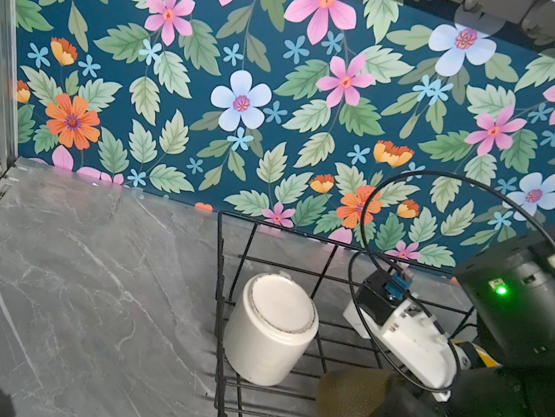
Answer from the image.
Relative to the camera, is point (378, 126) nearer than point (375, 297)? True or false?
False.
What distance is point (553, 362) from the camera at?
25.7 cm.
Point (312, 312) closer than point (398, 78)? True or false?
True.
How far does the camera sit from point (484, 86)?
58.4 cm.
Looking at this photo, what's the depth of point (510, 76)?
58.0 cm.
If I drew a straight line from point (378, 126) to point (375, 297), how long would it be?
33.2 cm.
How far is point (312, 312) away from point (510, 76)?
42.4 cm.
